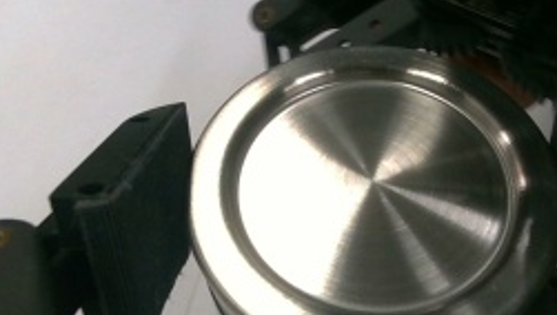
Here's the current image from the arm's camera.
The depth of pixel column 96, row 41 is 34 centimetres.
Between pixel column 76, row 156 and pixel column 549, row 1, the one lying at greater depth is pixel column 76, row 156.
From the lens, pixel column 29, row 202 is about 27 centimetres away.
The vector from pixel column 96, row 41 to pixel column 83, row 156 has a length of 10 centimetres.
Pixel column 549, row 1 and pixel column 29, row 202 sit about 26 centimetres from each other.
